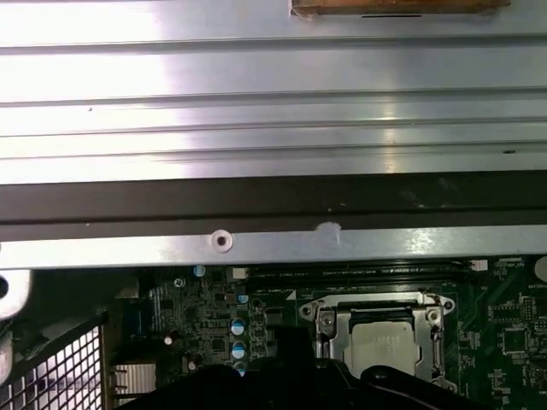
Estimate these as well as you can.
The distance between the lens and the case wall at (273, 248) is 7.3cm.
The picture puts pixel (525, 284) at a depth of 22.4cm.
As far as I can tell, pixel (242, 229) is 7.2cm from the camera.
